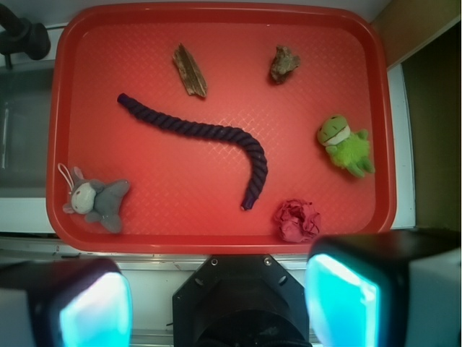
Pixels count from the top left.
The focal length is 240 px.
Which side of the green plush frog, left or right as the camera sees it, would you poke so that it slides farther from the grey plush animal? Left.
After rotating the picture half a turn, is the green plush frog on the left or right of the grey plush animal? Left.
